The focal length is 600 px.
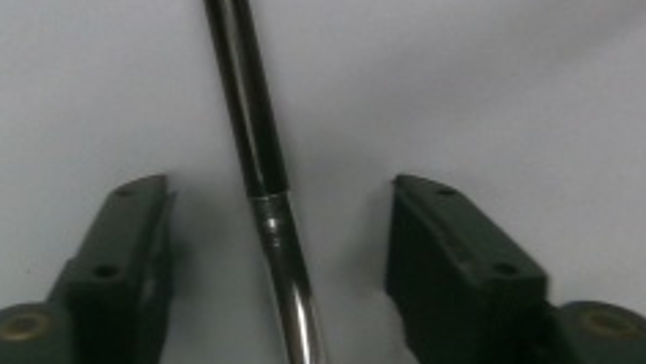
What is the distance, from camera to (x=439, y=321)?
3.15 inches

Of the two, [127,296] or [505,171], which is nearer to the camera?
[127,296]

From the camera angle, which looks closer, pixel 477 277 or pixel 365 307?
pixel 477 277

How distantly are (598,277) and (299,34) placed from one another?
7.1 centimetres

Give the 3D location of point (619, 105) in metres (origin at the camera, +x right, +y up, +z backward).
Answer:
(0.052, 0.014, -0.115)

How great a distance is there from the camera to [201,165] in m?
0.104

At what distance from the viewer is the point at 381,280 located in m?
0.112

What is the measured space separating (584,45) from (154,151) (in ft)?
0.256

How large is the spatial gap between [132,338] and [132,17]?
0.191 ft

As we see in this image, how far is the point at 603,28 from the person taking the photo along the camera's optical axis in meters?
0.113

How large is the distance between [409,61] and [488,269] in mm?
48

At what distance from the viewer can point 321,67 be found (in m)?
0.106

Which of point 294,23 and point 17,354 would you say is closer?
point 17,354

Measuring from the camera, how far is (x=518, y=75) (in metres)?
0.112

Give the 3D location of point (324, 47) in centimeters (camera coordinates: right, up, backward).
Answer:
(0.0, 2.3, -10.5)

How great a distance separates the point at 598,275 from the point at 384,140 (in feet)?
0.156

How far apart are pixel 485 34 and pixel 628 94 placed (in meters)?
0.028

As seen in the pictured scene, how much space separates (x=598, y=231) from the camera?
0.118m

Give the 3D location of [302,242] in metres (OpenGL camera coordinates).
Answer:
(-0.004, -0.011, -0.109)

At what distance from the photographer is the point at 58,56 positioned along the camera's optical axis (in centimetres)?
9.8

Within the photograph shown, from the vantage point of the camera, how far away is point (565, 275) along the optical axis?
0.118 meters
